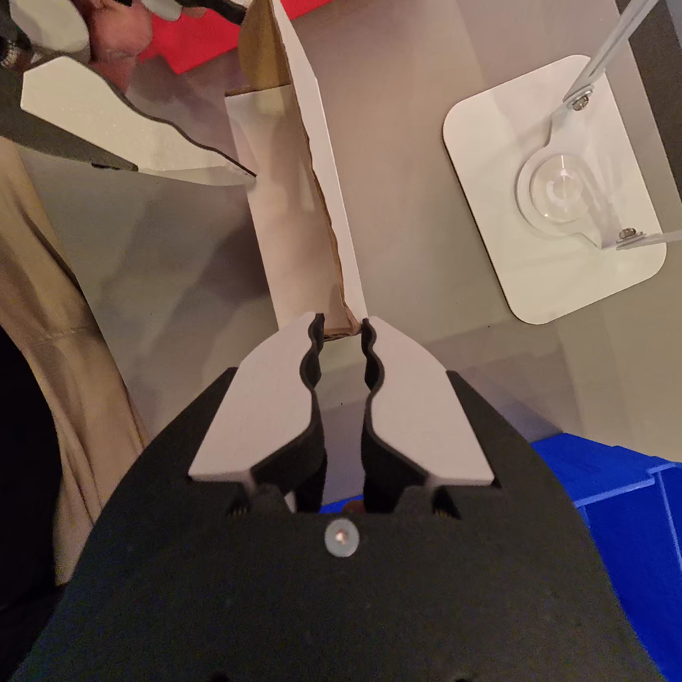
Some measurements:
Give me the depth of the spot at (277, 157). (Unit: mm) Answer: The camera is 168 mm from the spot at (277, 157).
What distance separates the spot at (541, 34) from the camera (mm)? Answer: I'd estimate 275 mm.
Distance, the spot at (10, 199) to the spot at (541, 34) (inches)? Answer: Best guess: 20.9 in.
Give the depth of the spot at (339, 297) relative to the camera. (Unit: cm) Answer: Around 17.1 cm.
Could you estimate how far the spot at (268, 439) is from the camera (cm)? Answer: I'd say 7.0 cm.
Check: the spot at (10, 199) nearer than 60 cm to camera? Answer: yes
